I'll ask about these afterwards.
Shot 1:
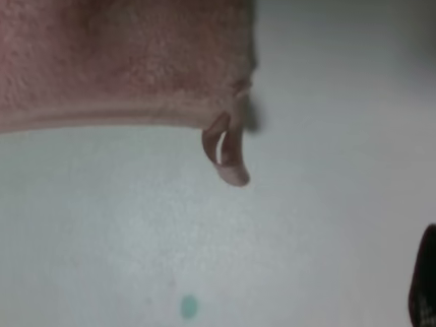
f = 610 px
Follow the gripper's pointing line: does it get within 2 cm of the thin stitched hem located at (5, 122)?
No.
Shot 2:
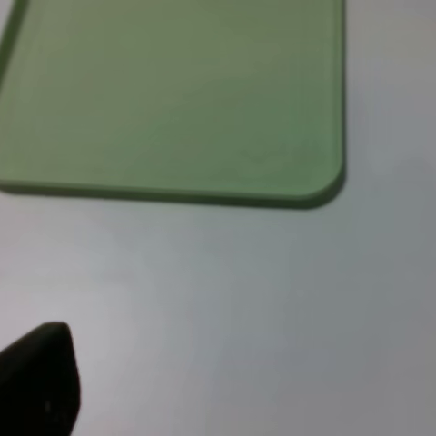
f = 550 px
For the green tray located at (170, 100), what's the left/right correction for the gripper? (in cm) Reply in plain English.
8.1 cm left, more or less.
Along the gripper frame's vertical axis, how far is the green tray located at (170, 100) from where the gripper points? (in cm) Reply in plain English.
You need 0.2 cm up.
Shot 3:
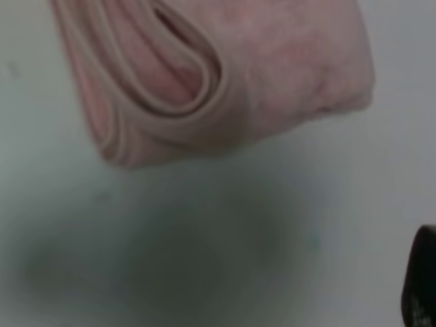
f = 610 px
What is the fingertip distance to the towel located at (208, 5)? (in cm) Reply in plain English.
About 22.1 cm from the towel located at (208, 5).
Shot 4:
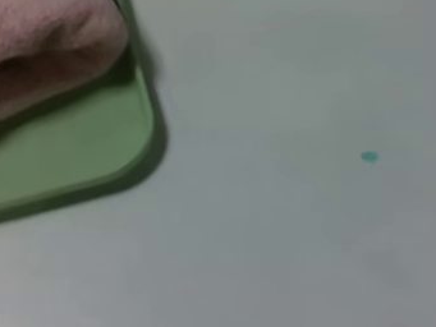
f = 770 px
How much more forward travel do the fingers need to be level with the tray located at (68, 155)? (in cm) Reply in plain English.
Roughly 23.7 cm ahead of the tips.
